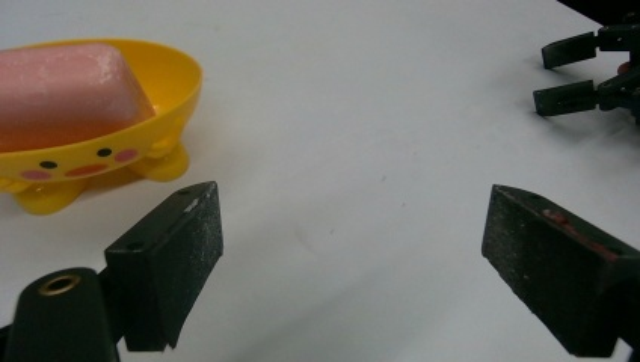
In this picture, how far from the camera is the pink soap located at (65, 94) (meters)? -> 0.126 m, roughly.
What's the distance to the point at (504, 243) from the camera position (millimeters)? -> I'd say 87 mm.
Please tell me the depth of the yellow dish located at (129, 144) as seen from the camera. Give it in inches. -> About 5.9 in.
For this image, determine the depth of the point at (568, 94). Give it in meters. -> Depth: 0.258 m.
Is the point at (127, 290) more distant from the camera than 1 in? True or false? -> True.
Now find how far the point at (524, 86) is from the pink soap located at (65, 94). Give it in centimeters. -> ~34.4 cm
